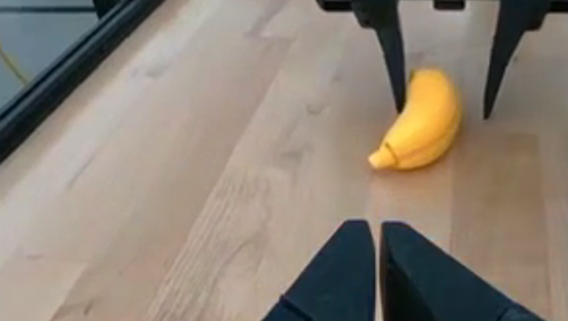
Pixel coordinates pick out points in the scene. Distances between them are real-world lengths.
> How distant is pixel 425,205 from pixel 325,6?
6.5 inches
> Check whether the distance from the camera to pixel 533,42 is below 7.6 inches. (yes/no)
no
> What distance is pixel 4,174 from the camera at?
It's 17.0 inches away.
